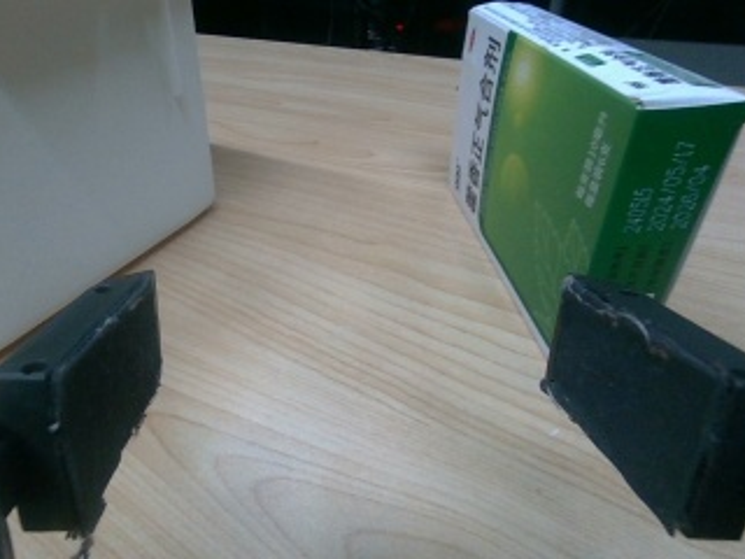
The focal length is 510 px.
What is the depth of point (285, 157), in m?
0.330
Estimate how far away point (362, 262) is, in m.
0.233
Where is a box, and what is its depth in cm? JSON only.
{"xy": [597, 131], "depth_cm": 13.8}
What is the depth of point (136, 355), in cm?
8.6
